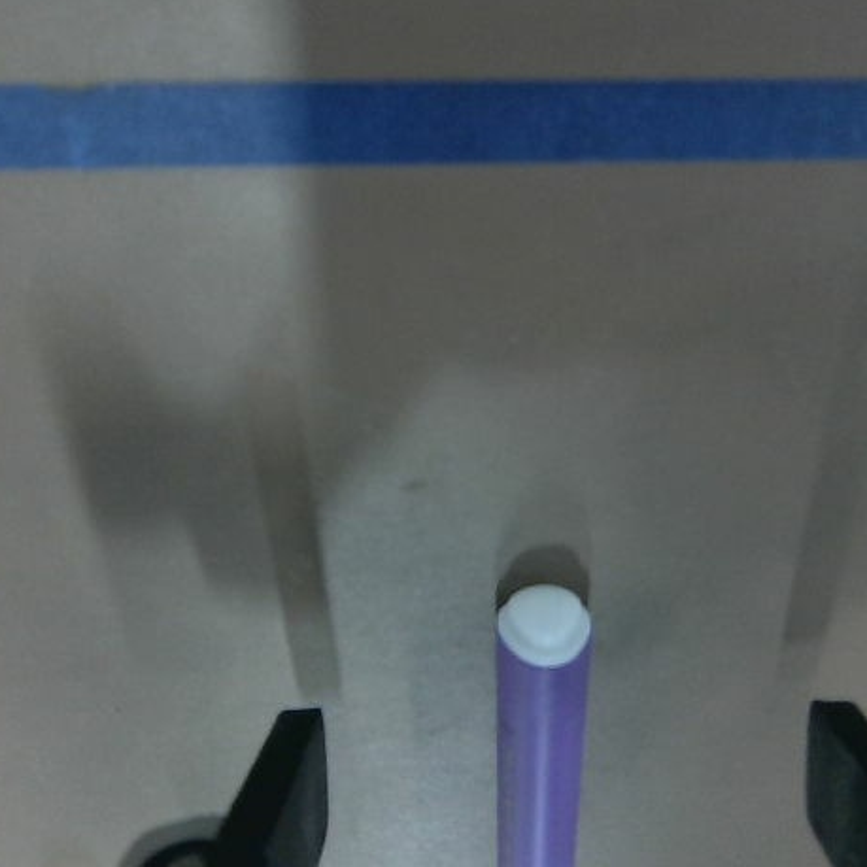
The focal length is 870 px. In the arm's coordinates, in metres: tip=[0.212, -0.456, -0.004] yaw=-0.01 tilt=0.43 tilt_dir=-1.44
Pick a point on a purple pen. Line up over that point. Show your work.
Purple pen: at (541, 620)
Where the gripper would land: (561, 730)
Gap right in the image ≈ -0.004 m
Gap up in the image ≈ 0.030 m
Image right, in the arm's axes = (cos(yaw), sin(yaw)) = (cos(-0.01), sin(-0.01)) = (1.000, -0.010)
Image up, in the arm's axes = (-sin(yaw), cos(yaw)) = (0.010, 1.000)
Move = gap right * image right + gap up * image up = -0.004 * (1.000, -0.010) + 0.030 * (0.010, 1.000) = (-0.004, 0.030) m
New position = tip + move = (0.212, -0.456) + (-0.004, 0.030) = (0.208, -0.426) m
Length of the move = sqrt((-0.004)^2 + 0.030^2) = 0.030 m
Lined up before moving (within 0.02 m)? 0.030 >= 0.02, so no
